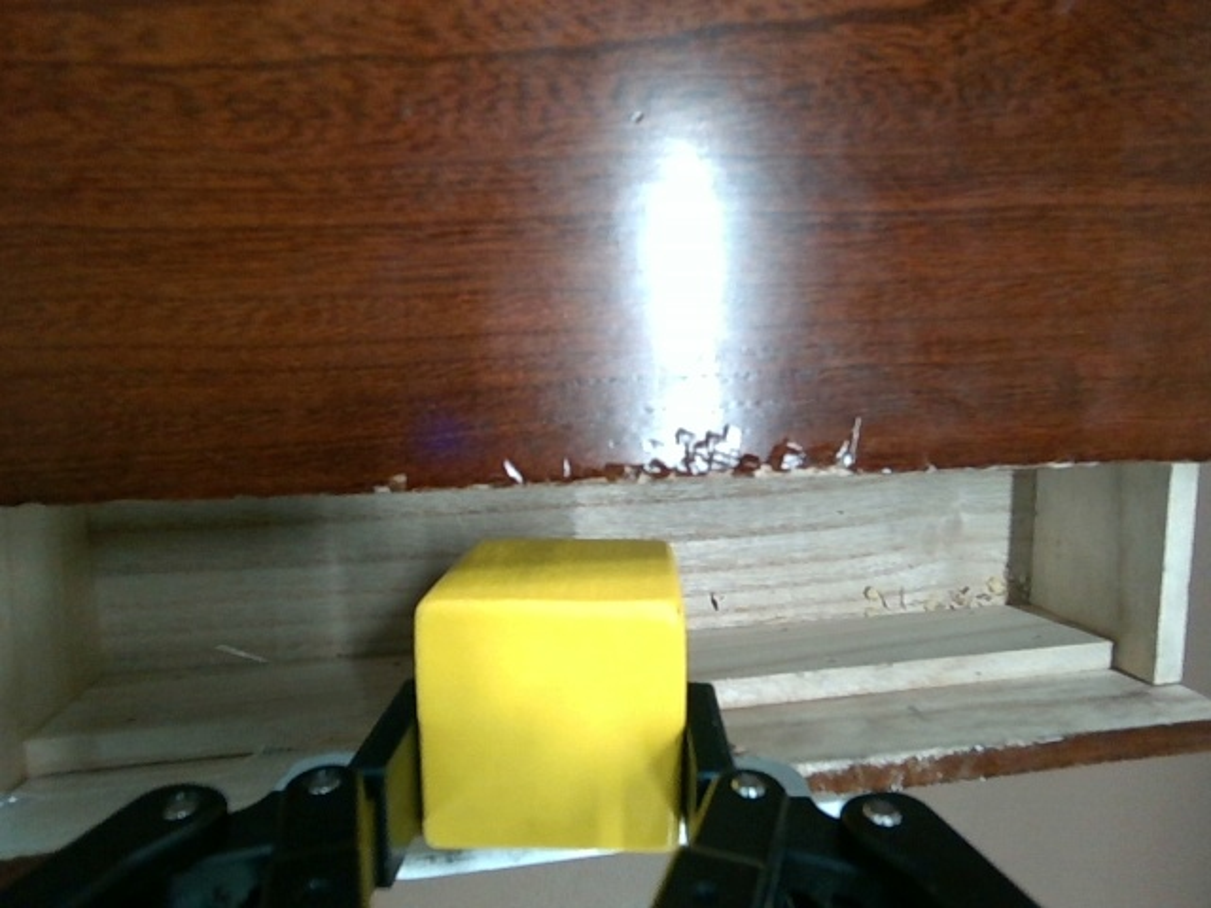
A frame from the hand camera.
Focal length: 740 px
> From this photo, how wide is the block at column 551, row 691, in centimeters? Roughly is fine. Write numbers in words.
Five centimetres
> Please tell me the depth of the block at column 551, row 691 as seen from the camera. Report lengths in centimeters. Roughly is fine. Write numbers in words.
Thirteen centimetres
